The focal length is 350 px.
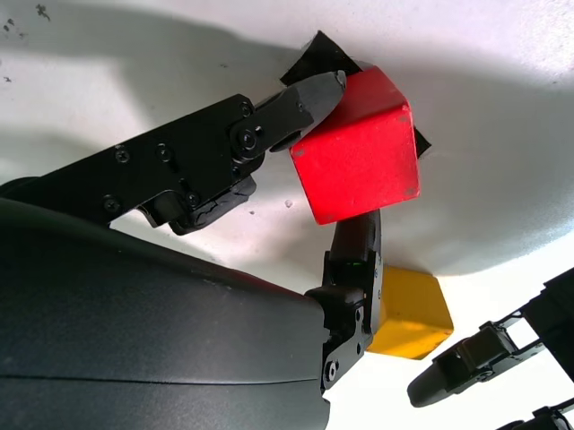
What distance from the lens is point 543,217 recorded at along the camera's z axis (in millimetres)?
217

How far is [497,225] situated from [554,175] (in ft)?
0.141

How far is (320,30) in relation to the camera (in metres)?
0.154

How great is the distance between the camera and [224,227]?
0.232 metres

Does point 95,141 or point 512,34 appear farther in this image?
point 95,141

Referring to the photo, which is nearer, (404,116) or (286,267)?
(404,116)

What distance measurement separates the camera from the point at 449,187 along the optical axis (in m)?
0.206

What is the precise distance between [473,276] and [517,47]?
16.0cm

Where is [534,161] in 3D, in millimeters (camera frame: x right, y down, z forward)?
(132, -30, 192)

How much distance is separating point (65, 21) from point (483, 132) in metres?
0.207

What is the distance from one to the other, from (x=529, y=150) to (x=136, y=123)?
21.1cm

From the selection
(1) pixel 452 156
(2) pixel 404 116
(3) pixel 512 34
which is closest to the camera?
(2) pixel 404 116

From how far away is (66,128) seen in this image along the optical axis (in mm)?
189

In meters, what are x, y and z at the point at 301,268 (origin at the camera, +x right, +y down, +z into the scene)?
(0.005, 0.038, 0.257)

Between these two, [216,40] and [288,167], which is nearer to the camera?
[216,40]

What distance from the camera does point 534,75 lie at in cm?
16.2

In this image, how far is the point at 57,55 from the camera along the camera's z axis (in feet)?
0.541

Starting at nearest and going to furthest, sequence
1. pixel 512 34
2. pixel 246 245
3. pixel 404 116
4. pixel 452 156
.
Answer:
pixel 404 116
pixel 512 34
pixel 452 156
pixel 246 245

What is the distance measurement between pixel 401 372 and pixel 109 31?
0.364 meters

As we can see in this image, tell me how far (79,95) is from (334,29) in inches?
5.14

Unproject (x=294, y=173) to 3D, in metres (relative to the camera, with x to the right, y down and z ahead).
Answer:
(0.000, -0.024, 0.204)

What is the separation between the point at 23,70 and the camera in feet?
0.557

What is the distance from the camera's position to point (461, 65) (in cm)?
16.1
